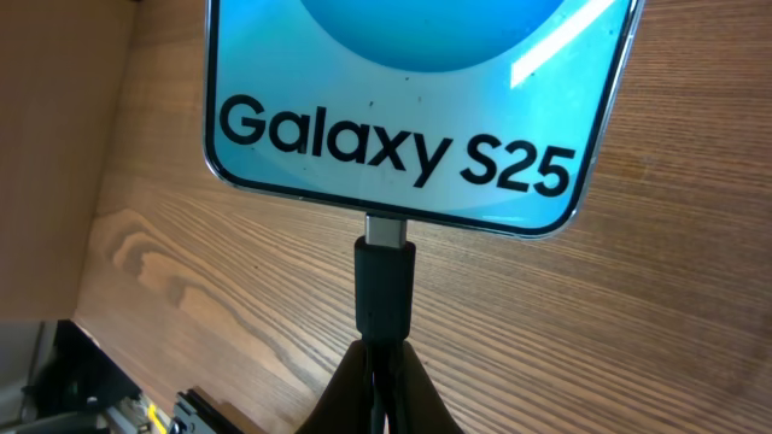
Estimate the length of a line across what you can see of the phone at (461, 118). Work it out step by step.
Real size ≈ 6.9 cm
Endpoints: (205, 118), (608, 118)
Apparent size = 608 - 205 = 403 px
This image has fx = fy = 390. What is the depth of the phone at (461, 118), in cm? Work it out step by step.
Distance = focal length × real size / apparent size = 390 × 6.9 / 403 = 6.7 cm
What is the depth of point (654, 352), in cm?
24.3
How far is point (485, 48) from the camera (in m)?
0.06
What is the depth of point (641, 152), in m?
0.26
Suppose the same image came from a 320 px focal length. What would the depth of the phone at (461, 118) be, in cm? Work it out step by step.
Distance = focal length × real size / apparent size = 320 × 6.9 / 403 = 5.5 cm
